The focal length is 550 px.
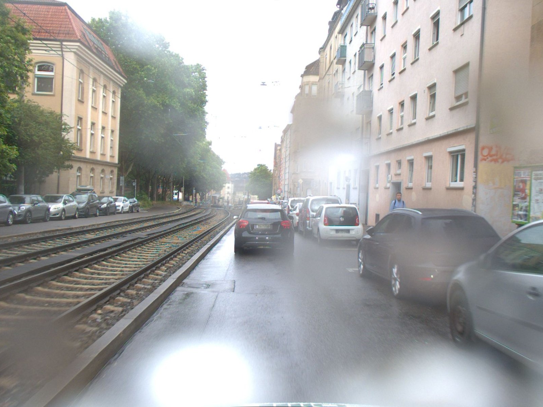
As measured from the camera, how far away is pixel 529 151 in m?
13.9

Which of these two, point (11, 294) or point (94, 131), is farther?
point (94, 131)

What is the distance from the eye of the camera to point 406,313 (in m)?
8.17

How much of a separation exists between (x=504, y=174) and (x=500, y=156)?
21.8 inches

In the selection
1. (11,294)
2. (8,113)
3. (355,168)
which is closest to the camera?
(11,294)

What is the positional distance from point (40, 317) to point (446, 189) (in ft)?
52.9

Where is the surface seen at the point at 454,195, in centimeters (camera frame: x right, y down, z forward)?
(647, -28, 1934)

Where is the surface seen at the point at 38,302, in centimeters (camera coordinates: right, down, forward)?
(-347, 141, 817)

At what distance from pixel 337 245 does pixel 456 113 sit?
6.15 m

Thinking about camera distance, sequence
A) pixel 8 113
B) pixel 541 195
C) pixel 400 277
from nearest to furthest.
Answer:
1. pixel 400 277
2. pixel 541 195
3. pixel 8 113

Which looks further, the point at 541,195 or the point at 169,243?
the point at 169,243

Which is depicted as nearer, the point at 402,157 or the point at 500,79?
the point at 500,79

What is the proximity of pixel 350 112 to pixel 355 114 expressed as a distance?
91.9 inches

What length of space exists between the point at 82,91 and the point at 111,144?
1130 cm

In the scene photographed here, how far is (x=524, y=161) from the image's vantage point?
1406cm

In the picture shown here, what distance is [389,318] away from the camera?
7.42m

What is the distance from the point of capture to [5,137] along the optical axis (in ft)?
111

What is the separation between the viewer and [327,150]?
180 ft

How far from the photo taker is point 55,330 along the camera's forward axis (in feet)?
20.2

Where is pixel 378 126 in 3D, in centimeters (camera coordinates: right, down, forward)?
(632, -429, 3212)

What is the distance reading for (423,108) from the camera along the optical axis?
76.6 feet

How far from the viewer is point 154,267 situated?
1192 centimetres

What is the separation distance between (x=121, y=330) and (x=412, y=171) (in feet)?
69.6
